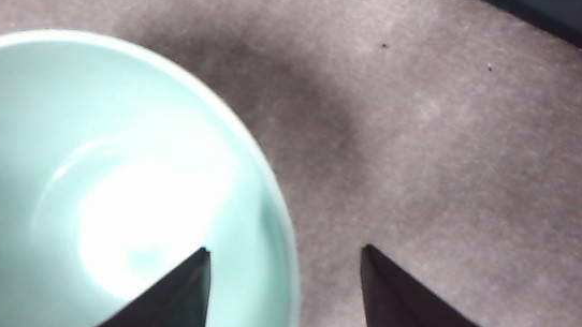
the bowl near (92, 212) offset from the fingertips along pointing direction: 4.2 cm.
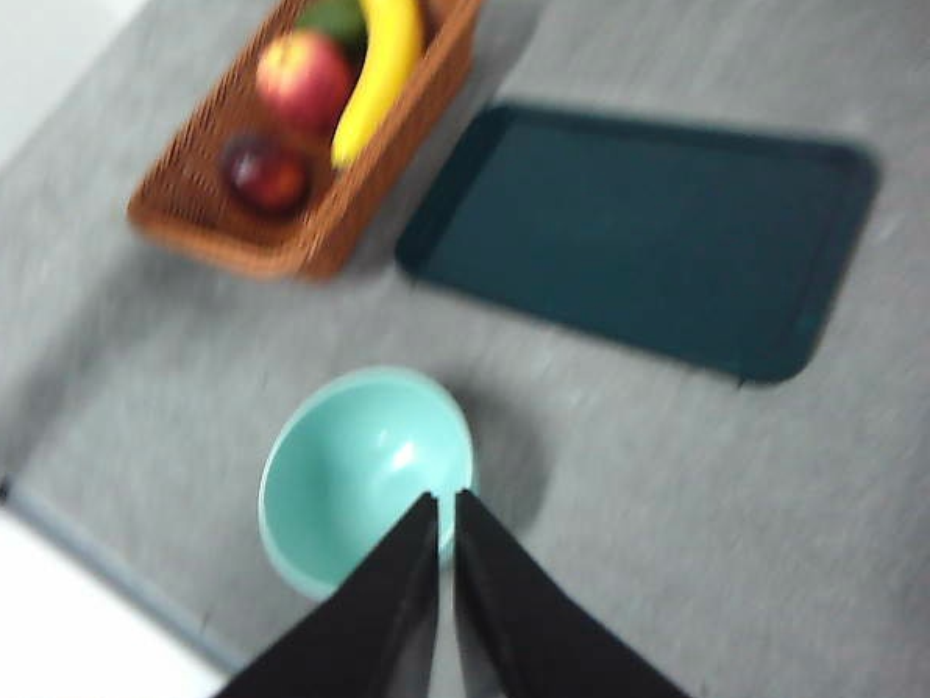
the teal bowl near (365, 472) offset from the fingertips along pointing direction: 25.7 cm.
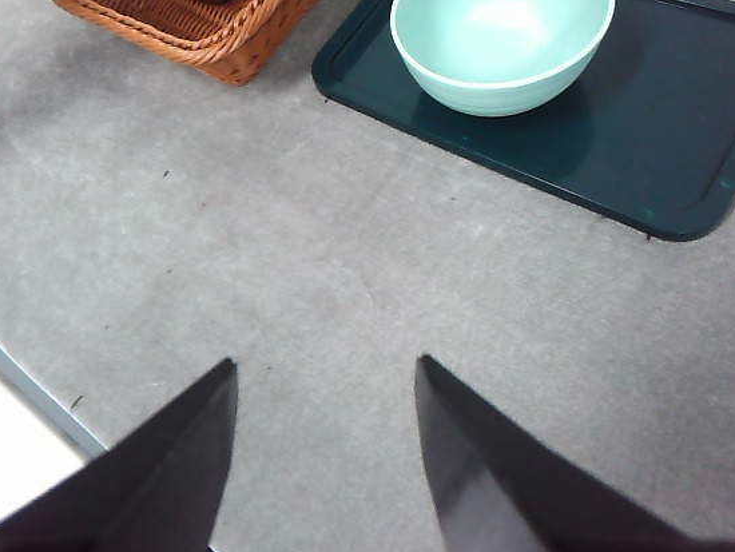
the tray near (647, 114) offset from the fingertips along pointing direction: 24.1 cm.
